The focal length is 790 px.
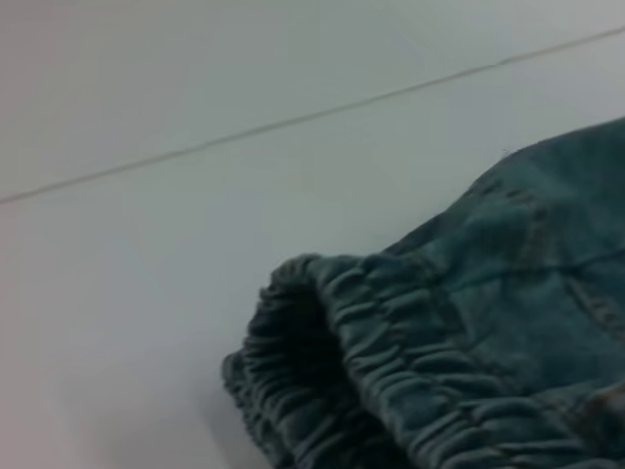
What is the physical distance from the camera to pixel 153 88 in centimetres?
44.9

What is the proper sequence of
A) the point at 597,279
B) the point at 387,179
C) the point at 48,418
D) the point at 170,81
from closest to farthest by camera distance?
the point at 48,418 → the point at 597,279 → the point at 387,179 → the point at 170,81

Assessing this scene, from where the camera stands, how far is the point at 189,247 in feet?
1.082

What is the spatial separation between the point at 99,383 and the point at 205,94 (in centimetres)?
21.8

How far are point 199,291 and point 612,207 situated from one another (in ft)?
0.567

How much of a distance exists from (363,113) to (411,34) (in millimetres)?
115

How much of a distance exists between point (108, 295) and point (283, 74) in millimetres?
209

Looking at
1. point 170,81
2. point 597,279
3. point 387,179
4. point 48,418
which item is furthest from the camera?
point 170,81

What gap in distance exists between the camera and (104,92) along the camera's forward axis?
44.4cm

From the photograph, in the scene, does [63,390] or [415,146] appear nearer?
[63,390]

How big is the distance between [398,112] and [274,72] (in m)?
0.085

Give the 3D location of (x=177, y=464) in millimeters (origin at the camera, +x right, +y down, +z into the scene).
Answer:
(-42, 72, 250)

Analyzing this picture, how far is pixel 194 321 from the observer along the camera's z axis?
29.5 centimetres

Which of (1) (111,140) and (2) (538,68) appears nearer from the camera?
(1) (111,140)

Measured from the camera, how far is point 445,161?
387 millimetres

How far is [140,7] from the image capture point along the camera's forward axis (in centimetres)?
55.2

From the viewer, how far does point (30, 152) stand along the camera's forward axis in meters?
0.390

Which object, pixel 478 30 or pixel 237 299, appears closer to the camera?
pixel 237 299

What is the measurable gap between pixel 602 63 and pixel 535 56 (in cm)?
3.8

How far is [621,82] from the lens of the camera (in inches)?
18.11

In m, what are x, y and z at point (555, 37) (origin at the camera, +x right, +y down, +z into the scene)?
(0.155, -0.126, 0.514)

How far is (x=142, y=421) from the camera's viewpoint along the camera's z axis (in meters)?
0.258

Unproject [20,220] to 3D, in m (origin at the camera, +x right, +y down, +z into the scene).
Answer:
(-0.128, -0.006, 0.345)
